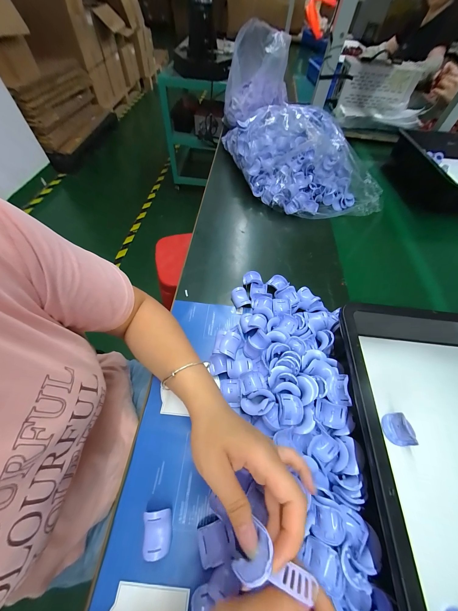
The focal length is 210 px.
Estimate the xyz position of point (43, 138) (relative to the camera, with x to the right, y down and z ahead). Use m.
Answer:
(-1.379, -1.241, 1.584)

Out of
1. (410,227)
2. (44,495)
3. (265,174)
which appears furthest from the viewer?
(410,227)

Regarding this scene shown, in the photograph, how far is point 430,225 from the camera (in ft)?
1.921

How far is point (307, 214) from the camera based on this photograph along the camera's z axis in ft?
1.657

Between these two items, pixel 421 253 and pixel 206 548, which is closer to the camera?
pixel 206 548

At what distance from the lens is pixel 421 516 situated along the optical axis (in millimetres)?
260

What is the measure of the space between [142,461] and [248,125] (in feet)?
2.348

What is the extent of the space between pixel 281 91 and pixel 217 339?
0.714 meters

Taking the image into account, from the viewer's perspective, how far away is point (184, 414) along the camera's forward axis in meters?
0.294

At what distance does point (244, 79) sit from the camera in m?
0.543

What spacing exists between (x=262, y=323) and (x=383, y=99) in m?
0.898

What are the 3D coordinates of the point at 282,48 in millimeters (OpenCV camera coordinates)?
(110, -525, 436)

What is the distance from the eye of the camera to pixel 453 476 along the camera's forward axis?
0.948 feet

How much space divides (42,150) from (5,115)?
232 mm

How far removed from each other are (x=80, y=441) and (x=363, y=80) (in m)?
1.066

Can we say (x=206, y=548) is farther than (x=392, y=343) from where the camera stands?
No

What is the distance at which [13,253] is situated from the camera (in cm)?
16.2

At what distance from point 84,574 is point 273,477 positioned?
39.2 centimetres

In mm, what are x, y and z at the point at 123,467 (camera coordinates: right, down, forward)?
(-161, 247, 325)

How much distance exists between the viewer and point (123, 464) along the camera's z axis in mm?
325

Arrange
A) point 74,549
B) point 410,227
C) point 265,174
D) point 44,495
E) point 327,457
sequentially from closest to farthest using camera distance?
point 44,495 → point 327,457 → point 74,549 → point 265,174 → point 410,227

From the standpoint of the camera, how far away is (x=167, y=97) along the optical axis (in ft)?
4.269

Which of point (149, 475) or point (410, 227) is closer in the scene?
point (149, 475)
